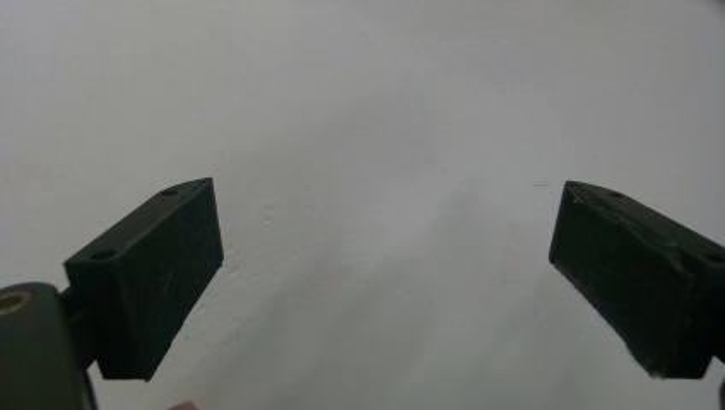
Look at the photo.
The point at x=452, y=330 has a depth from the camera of 0.13 meters.
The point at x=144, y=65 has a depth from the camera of 0.19 meters.
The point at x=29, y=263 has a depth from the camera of 0.14 meters.
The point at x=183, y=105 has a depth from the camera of 0.17 meters.
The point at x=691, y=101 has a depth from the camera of 0.17 meters.
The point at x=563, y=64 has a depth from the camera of 0.18 meters.
